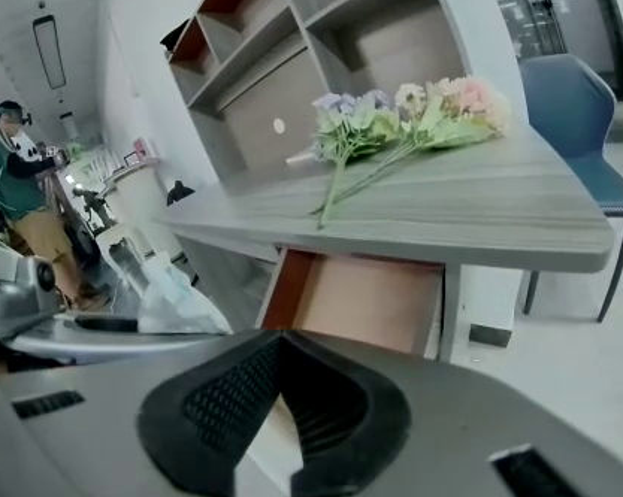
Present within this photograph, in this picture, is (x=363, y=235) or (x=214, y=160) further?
(x=214, y=160)

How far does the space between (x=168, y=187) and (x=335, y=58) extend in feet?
6.066

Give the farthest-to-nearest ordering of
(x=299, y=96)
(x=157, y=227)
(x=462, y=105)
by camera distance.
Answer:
(x=157, y=227) → (x=299, y=96) → (x=462, y=105)

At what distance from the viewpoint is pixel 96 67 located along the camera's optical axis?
1.491 meters

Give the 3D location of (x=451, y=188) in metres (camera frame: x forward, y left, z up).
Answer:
(0.147, -0.102, 0.040)

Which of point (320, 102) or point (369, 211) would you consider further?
point (320, 102)

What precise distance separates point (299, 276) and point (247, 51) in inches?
22.96

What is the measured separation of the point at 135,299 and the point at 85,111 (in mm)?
4047

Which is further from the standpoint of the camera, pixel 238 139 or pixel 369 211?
pixel 238 139

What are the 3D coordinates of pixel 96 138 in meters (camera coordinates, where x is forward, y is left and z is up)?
(2.813, 4.144, 2.031)

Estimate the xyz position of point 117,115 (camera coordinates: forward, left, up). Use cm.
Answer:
(173.0, 224.4, 149.9)

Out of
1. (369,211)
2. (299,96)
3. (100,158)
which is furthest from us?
(100,158)

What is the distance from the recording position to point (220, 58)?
0.471 m

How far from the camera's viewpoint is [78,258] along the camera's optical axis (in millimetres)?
2237

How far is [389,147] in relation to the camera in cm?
28.3

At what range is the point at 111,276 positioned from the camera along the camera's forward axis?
1.702 meters

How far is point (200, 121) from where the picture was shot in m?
0.735

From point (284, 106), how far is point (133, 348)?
2.348ft

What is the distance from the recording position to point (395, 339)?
232 millimetres

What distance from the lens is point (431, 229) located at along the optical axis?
0.120m

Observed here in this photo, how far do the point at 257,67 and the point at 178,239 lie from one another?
66.4 cm

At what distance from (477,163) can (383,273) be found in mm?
153

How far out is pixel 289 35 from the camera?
1.386 ft
